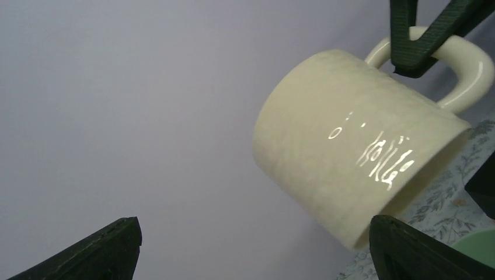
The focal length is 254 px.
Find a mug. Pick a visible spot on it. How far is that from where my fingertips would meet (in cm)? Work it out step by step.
Where the fingertips would meet: at (253, 230), depth ≈ 9.5 cm
Mug: at (356, 146), depth ≈ 12.6 cm
Forward = object depth - fingertip depth = 12.6 - 9.5 = 3.1 cm
Right of the fingertips ≈ 5.2 cm
Down from the fingertips ≈ -3.1 cm
Total distance = sqrt(forward^2 + right^2 + down^2) = sqrt(3.1^2 + 5.2^2 + (-3.1)^2) = 6.8 cm
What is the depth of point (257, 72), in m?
0.47
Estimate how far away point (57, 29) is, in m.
0.42
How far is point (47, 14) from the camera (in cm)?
42.3
